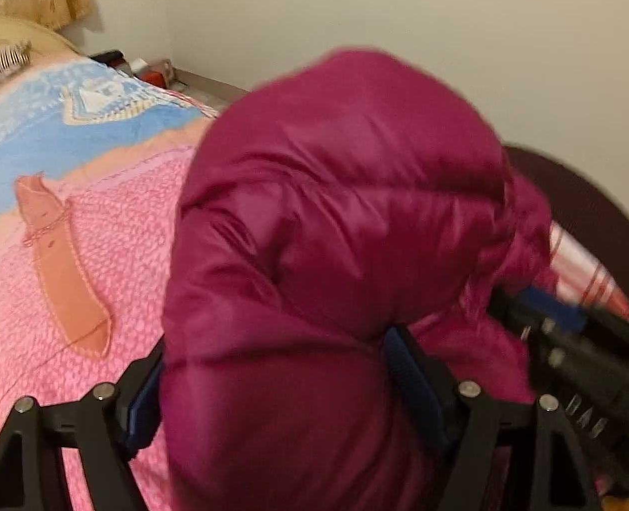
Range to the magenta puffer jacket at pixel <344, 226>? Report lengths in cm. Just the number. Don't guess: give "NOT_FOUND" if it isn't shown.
10
